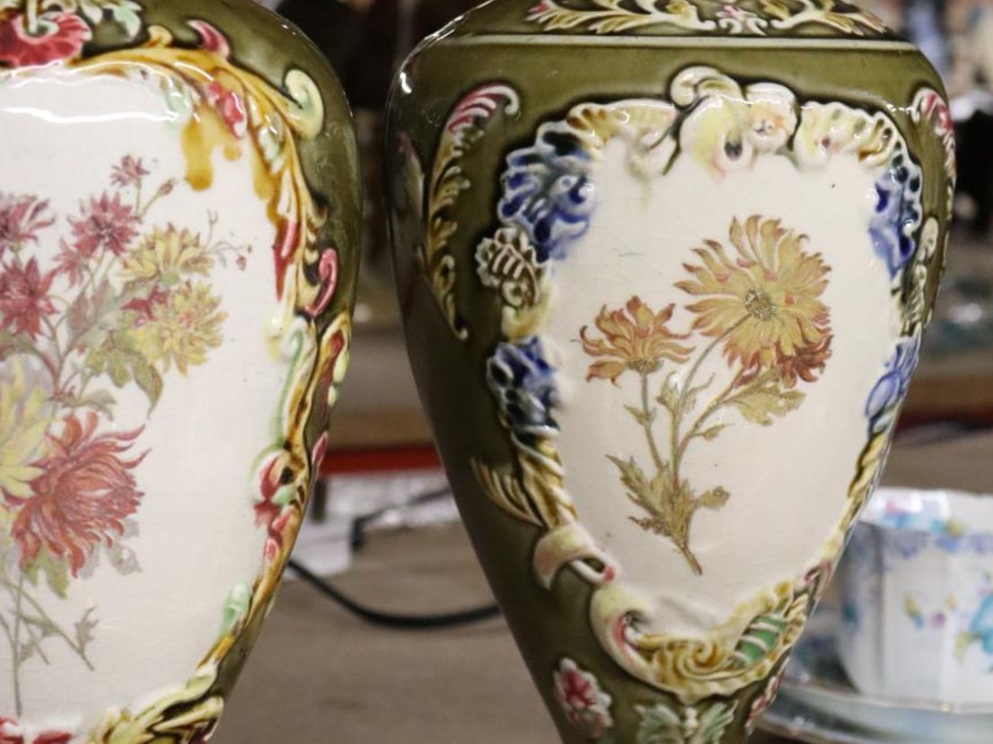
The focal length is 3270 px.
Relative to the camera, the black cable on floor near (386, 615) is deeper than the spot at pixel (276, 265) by 16.2 inches.
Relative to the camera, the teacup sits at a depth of 41.2 inches.
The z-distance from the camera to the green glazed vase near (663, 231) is 33.8 inches.
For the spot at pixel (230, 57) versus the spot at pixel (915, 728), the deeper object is the spot at pixel (915, 728).
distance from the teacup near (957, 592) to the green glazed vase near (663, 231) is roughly 9.5 inches
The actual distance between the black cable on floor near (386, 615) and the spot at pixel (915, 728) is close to 10.2 inches.
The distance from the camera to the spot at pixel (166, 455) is 31.4 inches.
